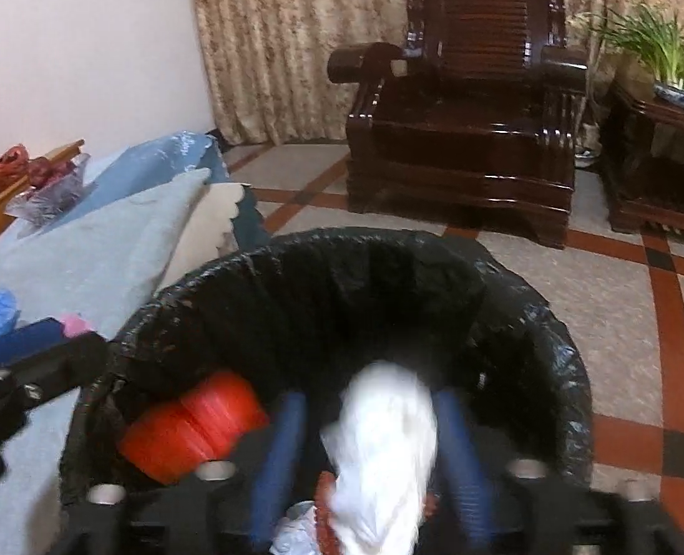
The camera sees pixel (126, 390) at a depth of 258 millimeters.
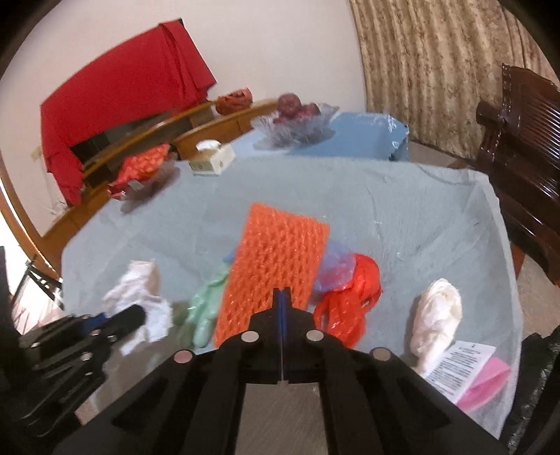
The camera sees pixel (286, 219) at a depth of 151 millimeters.
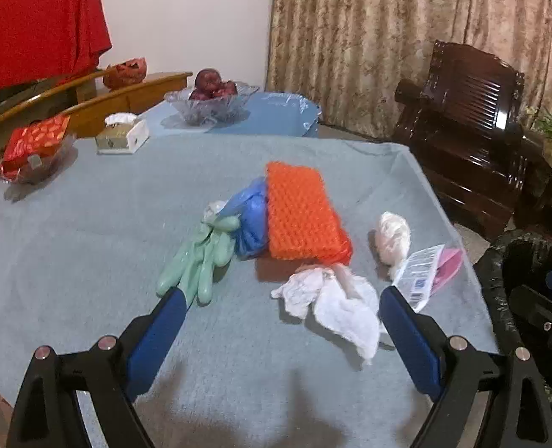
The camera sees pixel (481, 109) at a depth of 1195 millimeters.
